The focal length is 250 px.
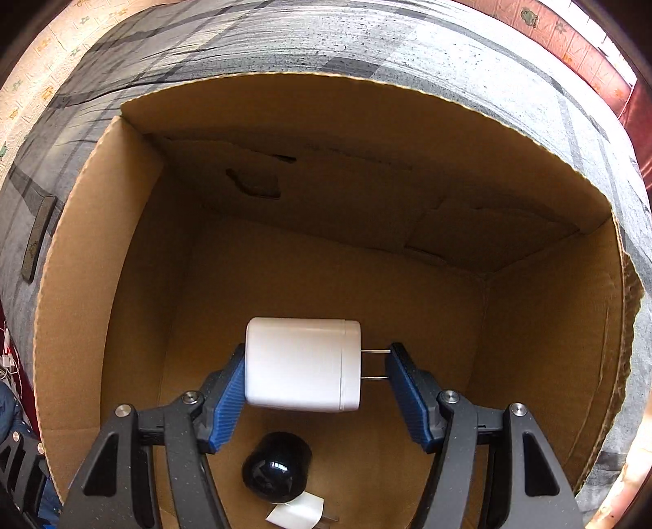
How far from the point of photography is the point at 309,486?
12.9cm

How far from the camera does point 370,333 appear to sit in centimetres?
14.6

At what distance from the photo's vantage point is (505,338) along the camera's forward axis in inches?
4.40

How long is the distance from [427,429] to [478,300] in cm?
11.4

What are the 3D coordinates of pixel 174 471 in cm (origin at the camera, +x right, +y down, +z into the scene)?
(-3.5, 4.5, 3.9)

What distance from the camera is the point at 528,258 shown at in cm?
10.1

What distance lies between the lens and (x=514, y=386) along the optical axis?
90 millimetres

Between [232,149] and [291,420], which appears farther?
[291,420]

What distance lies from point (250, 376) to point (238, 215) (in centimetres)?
10.6

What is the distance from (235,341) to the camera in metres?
0.15

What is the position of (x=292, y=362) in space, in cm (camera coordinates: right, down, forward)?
(-1.2, 3.2, 9.8)

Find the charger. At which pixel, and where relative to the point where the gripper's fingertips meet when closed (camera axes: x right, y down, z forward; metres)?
(302, 364), offset (-0.009, -0.003, -0.031)

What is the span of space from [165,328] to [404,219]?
0.536ft

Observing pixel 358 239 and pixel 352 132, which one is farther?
pixel 358 239

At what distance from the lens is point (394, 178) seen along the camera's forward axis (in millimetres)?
87

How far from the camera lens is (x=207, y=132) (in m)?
0.08

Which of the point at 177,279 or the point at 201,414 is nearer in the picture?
the point at 201,414

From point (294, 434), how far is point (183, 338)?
3.90 inches
